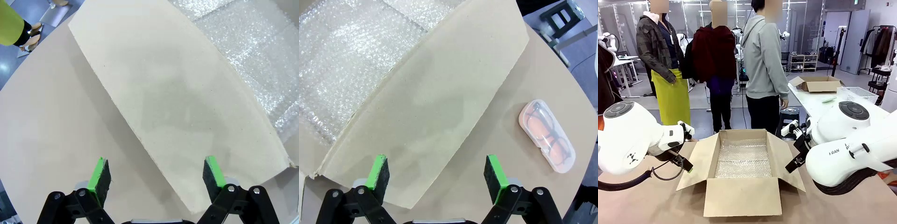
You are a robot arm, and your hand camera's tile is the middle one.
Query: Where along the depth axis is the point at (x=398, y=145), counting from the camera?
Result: Roughly 162 mm from the viewpoint.
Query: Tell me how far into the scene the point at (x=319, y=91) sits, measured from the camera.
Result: Approximately 202 mm.
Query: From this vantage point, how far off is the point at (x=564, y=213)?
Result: It's 297 mm away.
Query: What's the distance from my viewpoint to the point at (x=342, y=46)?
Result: I'd say 217 mm.
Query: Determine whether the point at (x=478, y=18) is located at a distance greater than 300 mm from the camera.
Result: no
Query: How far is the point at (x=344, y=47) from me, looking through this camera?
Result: The camera is 217 mm from the point at (x=344, y=47).
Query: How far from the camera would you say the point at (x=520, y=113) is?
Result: 282 mm, roughly.
